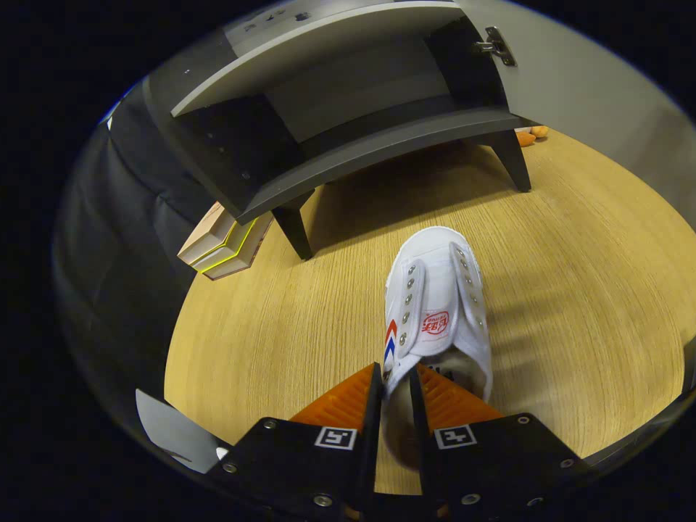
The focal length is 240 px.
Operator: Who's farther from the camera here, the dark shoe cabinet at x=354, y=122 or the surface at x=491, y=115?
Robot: The dark shoe cabinet at x=354, y=122 is more distant.
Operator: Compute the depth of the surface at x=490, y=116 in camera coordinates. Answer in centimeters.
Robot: Close to 16.9cm.
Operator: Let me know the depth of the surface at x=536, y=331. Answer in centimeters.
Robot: About 13.2cm from the camera.
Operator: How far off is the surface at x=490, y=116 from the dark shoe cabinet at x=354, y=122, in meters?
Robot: Close to 0.277m.
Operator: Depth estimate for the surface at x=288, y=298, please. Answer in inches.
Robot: Around 12.1in.
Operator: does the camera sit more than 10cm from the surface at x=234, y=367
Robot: Yes.
